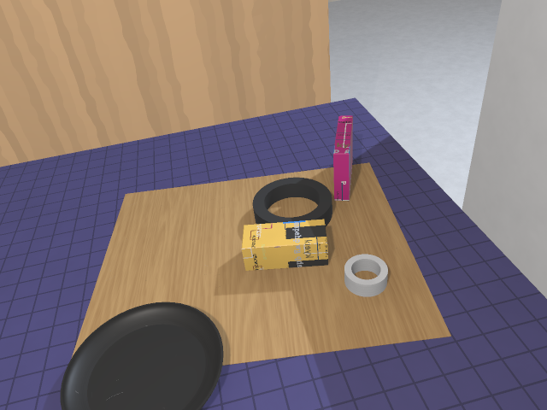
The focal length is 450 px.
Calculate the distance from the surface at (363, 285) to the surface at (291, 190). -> ~0.206 meters
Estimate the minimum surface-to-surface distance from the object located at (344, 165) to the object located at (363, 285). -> ~0.127 meters
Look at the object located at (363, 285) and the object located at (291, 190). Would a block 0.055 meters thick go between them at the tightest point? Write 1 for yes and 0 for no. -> 1
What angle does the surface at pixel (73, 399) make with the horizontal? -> ~29°
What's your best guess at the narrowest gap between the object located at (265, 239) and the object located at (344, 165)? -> ~0.086 meters
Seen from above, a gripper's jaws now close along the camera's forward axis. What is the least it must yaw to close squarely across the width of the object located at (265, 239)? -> ~0°
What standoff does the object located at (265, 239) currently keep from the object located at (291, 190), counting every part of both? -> ~0.008 meters
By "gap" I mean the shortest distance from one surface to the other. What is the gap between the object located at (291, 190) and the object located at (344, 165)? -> ~0.009 meters
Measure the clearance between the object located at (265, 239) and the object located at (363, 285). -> ~0.025 meters
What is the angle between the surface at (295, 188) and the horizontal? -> ~89°
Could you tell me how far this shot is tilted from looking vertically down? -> ~53°
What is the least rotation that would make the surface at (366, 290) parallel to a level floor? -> ~90°
